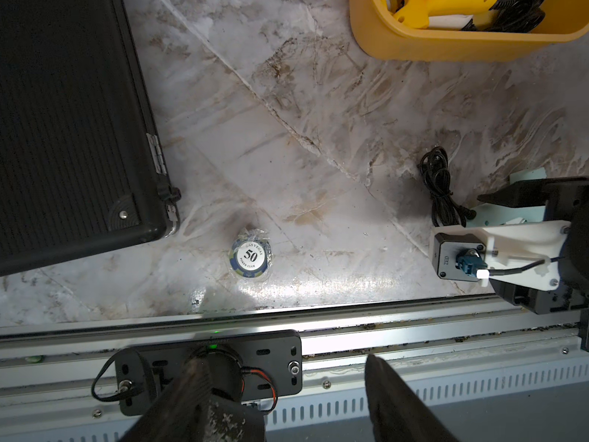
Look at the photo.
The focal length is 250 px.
what's the real distance the spot at pixel (37,51) to the spot at pixel (142,308)
Roughly 21.8cm
Tell me the distance from the viewpoint to the spot at pixel (206,200).
Roughly 26.2cm
Between the spot at pixel (142,308) and the spot at pixel (388,284), which is nearer the lens?
The spot at pixel (142,308)
